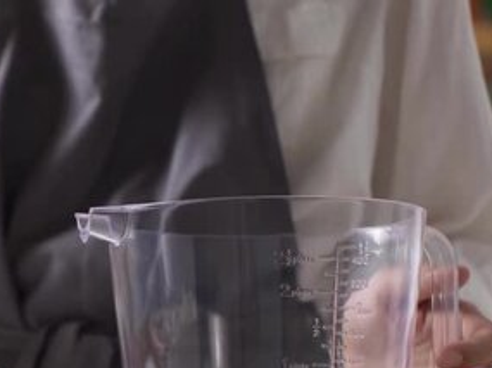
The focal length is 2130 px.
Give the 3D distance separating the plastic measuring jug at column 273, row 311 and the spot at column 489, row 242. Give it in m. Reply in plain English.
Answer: The real-world distance between the plastic measuring jug at column 273, row 311 and the spot at column 489, row 242 is approximately 0.50 m.
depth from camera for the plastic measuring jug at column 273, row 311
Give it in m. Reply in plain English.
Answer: Relative to the camera, the plastic measuring jug at column 273, row 311 sits at a depth of 1.16 m.
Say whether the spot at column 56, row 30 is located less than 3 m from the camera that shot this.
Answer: Yes.
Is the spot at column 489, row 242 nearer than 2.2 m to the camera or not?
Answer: Yes.
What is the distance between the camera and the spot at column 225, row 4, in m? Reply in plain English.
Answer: The camera sees the spot at column 225, row 4 at a depth of 1.52 m.
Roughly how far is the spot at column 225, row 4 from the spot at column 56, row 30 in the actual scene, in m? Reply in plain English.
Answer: Measured in 3D, the distance from the spot at column 225, row 4 to the spot at column 56, row 30 is 0.12 m.
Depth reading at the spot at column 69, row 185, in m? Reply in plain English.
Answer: The spot at column 69, row 185 has a depth from the camera of 1.51 m.
